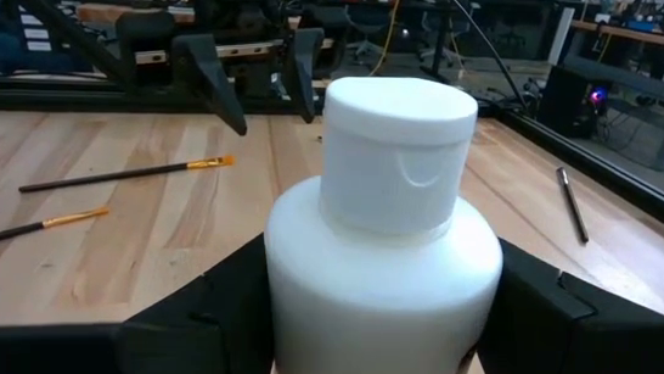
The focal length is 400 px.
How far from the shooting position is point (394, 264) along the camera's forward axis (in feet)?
0.233

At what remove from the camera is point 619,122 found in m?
3.005

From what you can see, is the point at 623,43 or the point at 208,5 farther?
the point at 623,43

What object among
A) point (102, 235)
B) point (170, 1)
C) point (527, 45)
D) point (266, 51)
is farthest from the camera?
point (527, 45)

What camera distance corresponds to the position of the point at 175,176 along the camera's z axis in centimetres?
36.8

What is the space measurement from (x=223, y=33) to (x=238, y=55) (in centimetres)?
2.1

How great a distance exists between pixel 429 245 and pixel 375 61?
482.9 cm

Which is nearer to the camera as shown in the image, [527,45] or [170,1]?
[170,1]

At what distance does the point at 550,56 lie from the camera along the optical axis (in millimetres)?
4851

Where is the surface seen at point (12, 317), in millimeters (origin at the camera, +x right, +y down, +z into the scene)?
(-173, 70, 218)

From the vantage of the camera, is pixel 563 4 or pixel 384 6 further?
pixel 384 6

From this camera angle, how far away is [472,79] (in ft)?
14.069

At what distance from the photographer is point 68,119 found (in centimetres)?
46.4

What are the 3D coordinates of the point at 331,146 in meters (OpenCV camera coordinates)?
(0.000, -0.007, 0.072)

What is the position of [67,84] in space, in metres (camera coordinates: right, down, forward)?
(-0.344, -0.133, 0.515)

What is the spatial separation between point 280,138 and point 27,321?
0.298 m

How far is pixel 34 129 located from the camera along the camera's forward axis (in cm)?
43.2

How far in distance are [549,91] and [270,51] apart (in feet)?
11.375

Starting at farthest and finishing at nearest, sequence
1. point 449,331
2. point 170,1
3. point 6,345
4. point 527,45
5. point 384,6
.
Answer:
point 527,45 > point 384,6 > point 170,1 > point 449,331 > point 6,345

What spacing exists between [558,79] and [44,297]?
11.845 ft

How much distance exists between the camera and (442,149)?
66mm

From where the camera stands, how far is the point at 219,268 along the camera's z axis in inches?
3.10
